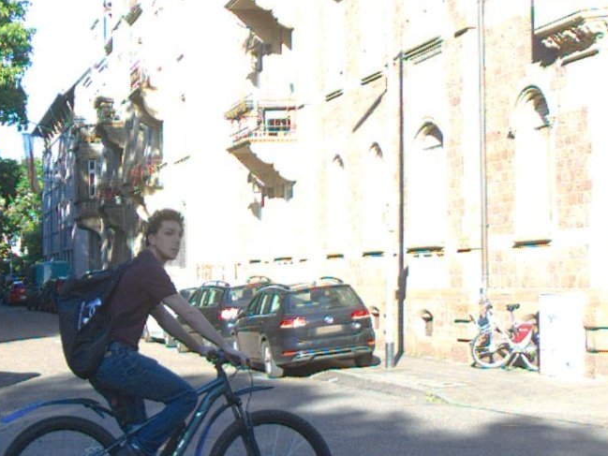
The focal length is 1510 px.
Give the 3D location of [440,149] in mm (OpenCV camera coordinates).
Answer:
(2411, -1334, 27378)

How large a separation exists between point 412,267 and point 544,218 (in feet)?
15.5

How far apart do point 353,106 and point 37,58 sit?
11.4 meters

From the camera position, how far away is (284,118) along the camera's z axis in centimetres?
3655

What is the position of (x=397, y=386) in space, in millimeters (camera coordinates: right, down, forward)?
(1298, 2114, 21384)

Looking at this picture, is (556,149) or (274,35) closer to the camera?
(556,149)

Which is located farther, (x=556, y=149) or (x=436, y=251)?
(x=436, y=251)

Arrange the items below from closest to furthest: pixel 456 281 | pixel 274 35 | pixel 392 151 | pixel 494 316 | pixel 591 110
pixel 591 110, pixel 494 316, pixel 456 281, pixel 392 151, pixel 274 35

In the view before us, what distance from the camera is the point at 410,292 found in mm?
28123

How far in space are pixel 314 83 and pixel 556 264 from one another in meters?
14.0

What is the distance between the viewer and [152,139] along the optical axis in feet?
193

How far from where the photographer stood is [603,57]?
21.1 m

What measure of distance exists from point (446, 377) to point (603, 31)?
507 centimetres

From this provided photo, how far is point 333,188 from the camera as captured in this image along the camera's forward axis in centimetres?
3461

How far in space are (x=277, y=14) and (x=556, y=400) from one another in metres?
19.4

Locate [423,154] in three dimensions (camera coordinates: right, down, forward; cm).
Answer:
(218, -127, 2817)

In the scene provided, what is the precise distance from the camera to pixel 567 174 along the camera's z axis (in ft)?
73.1

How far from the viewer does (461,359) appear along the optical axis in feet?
83.2

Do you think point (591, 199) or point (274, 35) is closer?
point (591, 199)

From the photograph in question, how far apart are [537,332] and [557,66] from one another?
3.71 m

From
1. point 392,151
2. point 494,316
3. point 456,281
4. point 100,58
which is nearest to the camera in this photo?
point 494,316

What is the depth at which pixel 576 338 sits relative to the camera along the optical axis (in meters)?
21.3

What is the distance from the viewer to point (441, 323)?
26.5 meters
